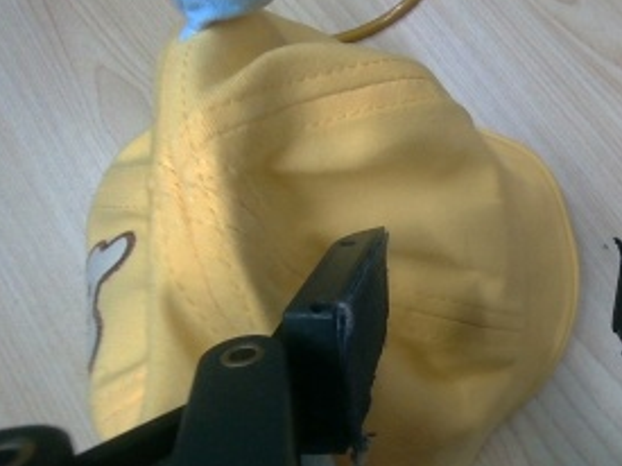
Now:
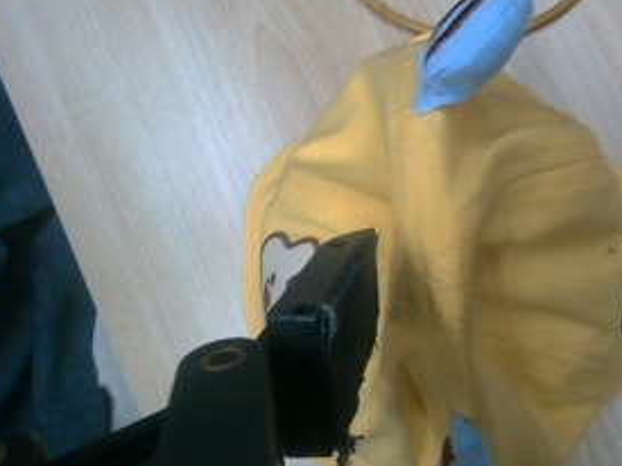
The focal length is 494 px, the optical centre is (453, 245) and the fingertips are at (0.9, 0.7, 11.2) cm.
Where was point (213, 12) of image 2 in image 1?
[47, 60]
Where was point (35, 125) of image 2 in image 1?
out of view
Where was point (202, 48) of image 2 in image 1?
[36, 97]
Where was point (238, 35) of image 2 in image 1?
[76, 78]
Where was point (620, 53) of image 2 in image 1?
[476, 34]
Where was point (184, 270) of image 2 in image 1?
[27, 333]
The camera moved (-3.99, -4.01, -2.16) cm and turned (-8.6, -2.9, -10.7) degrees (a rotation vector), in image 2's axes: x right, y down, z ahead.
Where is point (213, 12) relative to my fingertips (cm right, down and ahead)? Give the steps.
Same point in image 1: (47, 60)
Lens distortion: small
Corrected for the turn = (47, 60) rotated by (8.6, 2.9, 10.7) degrees = (106, -96)
Shift in y = -96 − 12 = -108 px
Pixels from centre = -96 − 245 = -341 px
Depth = (focal length × move down − pixels from centre × move ahead) / shift = (494 × (-4.01) − (-341) × (-2.16)) / (-108) = (-1980.94 − 736.56) / (-108) = -2717.5 / (-108) = 25.2 cm
Right of the camera ≈ -12.4 cm
Down from the camera ≈ -12.1 cm
Offset = (right, down, depth) − fingertips = (-12.4, -12.1, 25.2) − (0.9, 0.7, 11.2) = (-13.3, -12.8, 14.0) cm
Would the fingertips close on that exact spot? no
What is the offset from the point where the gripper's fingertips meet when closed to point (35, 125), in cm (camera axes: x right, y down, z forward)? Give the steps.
Same point in image 1: out of view, so can't triangulate
Depth by eye ≈ 24.1 cm
Right of the camera ≈ -20.7 cm
Down from the camera ≈ -6.0 cm
Offset = (right, down, depth) − fingertips = (-20.7, -6.0, 24.1) − (0.9, 0.7, 11.2) = (-21.6, -6.7, 12.9) cm
Would the fingertips close on that exact spot? no
